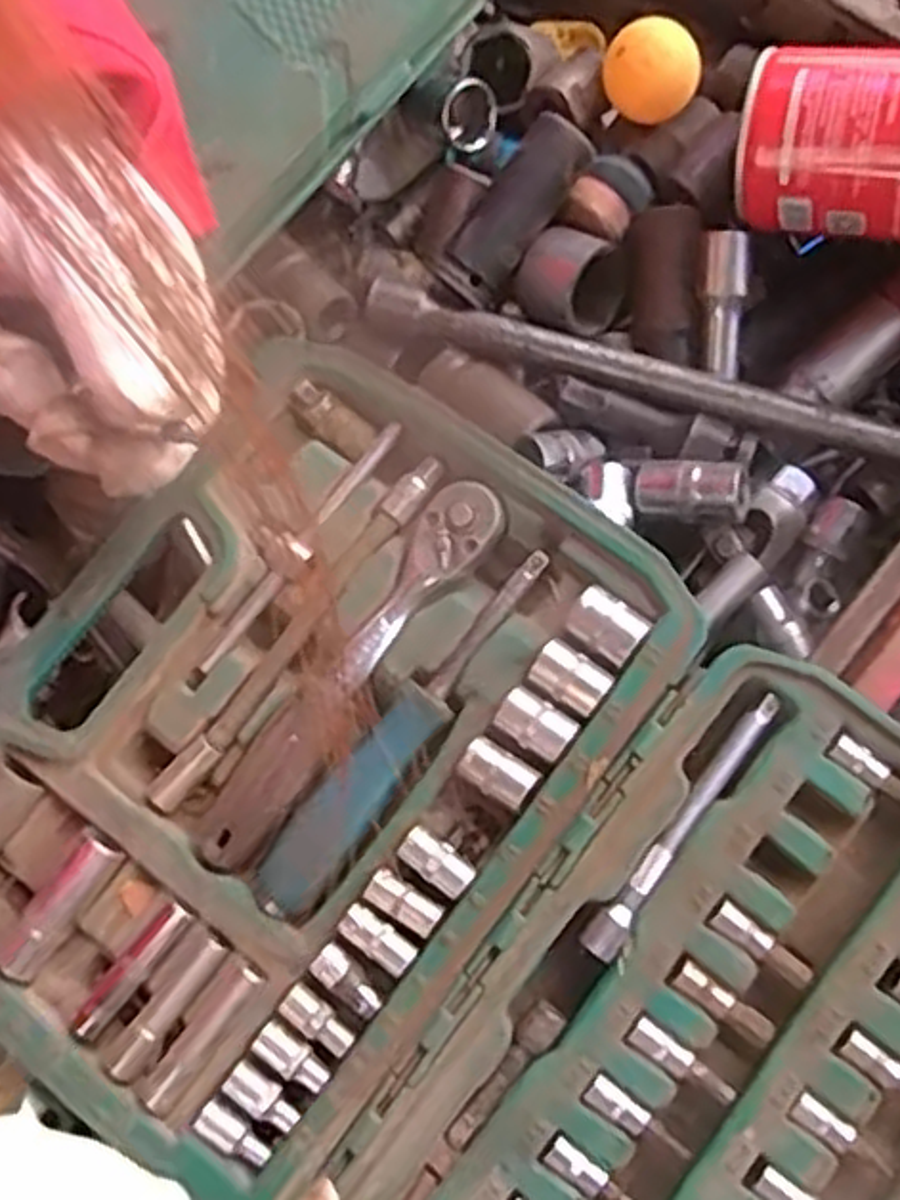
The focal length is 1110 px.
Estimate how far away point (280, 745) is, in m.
0.365
